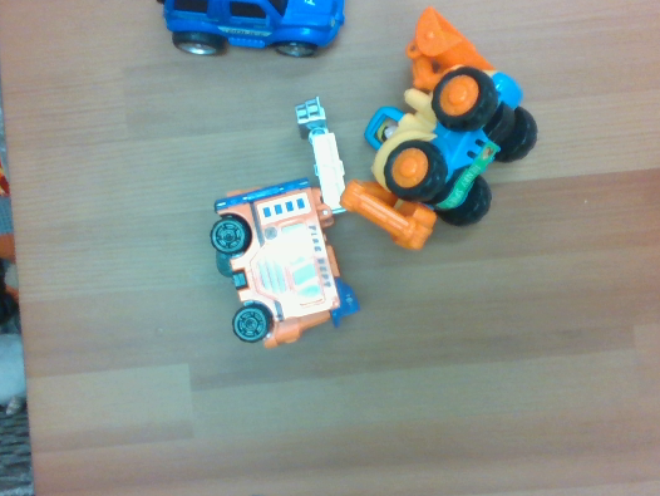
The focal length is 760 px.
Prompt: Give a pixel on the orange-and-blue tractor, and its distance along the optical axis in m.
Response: (449, 150), 0.311 m

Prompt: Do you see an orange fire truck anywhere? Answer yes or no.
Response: Yes

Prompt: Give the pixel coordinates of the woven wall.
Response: No woven wall in this image

